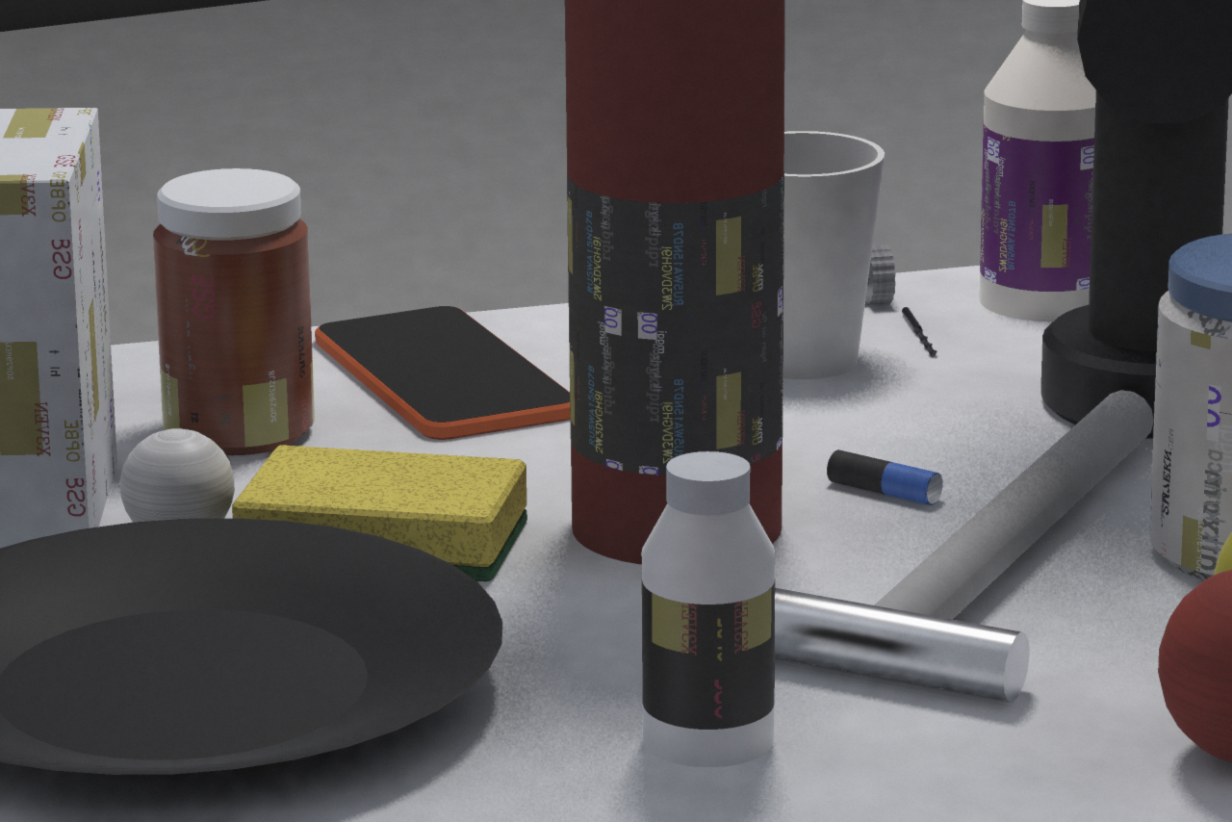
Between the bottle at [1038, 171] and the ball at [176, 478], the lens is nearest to the ball.
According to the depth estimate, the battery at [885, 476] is 1.69 m from the camera.
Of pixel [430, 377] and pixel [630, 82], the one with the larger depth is pixel [430, 377].
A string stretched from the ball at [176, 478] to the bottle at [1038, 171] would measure 0.48 m.
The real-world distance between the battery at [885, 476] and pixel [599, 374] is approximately 0.15 m.
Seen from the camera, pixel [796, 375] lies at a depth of 1.83 m.
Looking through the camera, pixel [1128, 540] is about 1.64 m away.
